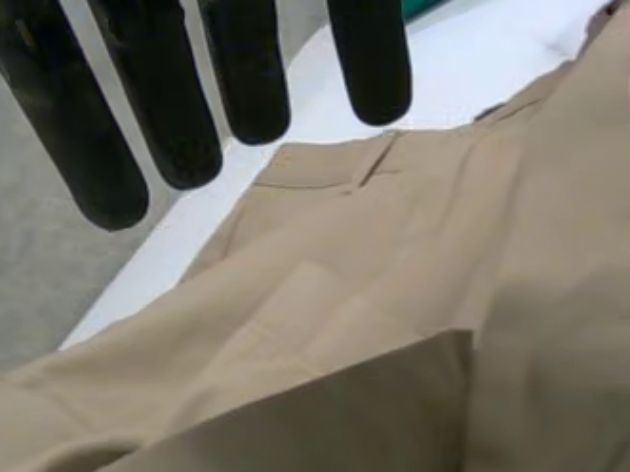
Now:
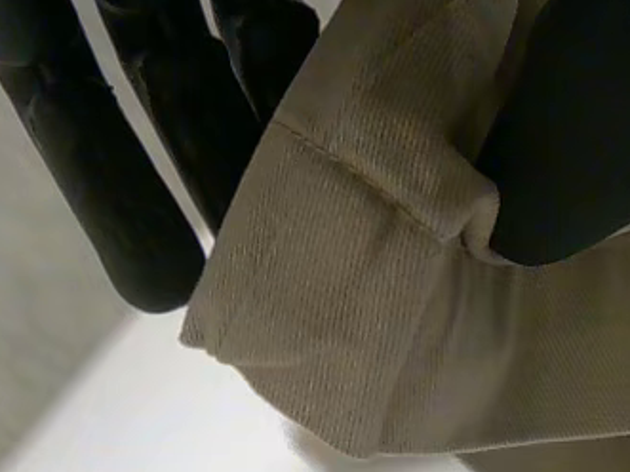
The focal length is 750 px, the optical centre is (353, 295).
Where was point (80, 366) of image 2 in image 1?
out of view
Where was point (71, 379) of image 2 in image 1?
out of view
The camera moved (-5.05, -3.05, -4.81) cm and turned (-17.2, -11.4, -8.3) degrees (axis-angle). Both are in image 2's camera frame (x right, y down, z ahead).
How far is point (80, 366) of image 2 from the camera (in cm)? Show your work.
In image 1: out of view, so can't triangulate
Depth by eye ≈ 72.1 cm
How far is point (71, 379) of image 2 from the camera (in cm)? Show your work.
In image 1: out of view, so can't triangulate
Depth by eye ≈ 71.8 cm
